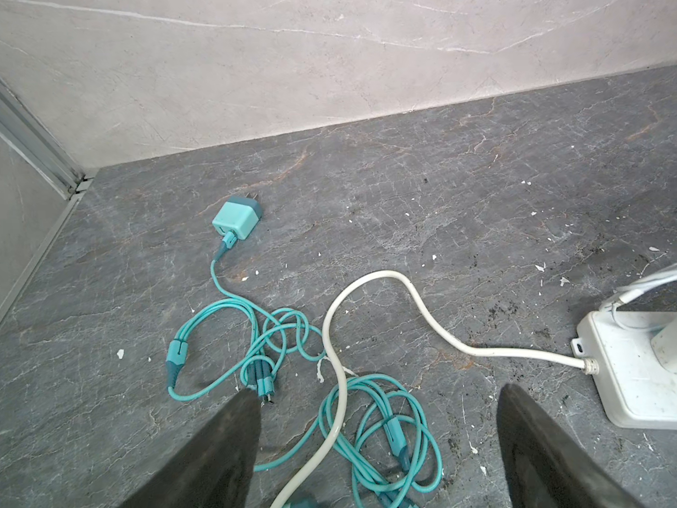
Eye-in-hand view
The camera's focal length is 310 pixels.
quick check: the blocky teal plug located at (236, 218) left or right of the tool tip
left
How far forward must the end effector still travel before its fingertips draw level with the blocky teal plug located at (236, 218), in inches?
approx. 11.3 in
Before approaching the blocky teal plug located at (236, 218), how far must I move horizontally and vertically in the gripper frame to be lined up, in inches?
left: 6.9 in; down: 2.8 in
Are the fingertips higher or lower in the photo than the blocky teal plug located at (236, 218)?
lower
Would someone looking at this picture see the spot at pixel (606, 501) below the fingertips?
yes
